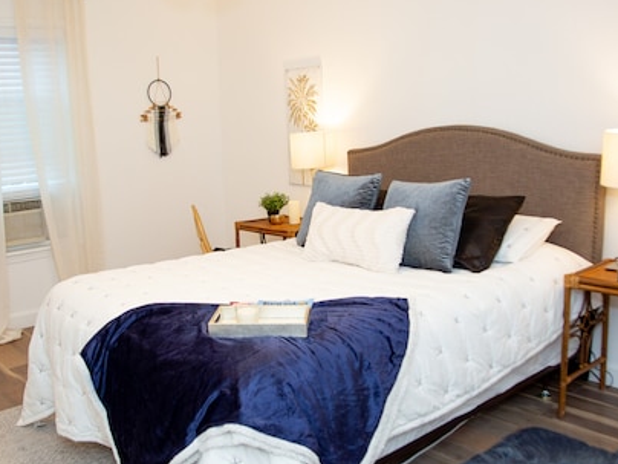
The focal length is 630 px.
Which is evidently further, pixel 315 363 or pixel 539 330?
pixel 539 330

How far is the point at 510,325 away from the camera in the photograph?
282 centimetres

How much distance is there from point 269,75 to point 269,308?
3078 millimetres

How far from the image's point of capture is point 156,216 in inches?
204

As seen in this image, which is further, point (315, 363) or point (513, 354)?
point (513, 354)

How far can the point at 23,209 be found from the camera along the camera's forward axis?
14.7ft

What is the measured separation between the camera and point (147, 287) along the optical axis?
2854mm

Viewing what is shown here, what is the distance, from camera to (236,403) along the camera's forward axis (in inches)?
74.0

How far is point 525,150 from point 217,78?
2.95 meters

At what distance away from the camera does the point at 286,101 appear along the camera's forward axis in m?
4.91

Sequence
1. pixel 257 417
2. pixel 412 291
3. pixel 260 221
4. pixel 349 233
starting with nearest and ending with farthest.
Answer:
pixel 257 417 < pixel 412 291 < pixel 349 233 < pixel 260 221

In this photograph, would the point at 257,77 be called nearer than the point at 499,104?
No

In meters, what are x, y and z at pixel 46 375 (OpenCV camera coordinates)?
(-1.21, 0.66, 2.83)

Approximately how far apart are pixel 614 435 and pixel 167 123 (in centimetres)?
386

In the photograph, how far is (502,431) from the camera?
9.37ft

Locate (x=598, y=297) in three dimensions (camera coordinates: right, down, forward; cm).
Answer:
(149, 34, 334)

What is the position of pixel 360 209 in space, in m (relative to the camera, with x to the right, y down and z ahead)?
(0.28, -0.13, 3.57)

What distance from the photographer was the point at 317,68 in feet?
15.2

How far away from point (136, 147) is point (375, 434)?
3.52 metres

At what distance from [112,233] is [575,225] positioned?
333 centimetres

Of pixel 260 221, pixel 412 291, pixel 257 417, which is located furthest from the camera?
pixel 260 221

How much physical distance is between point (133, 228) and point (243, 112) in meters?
1.34

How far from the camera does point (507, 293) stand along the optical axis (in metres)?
2.85
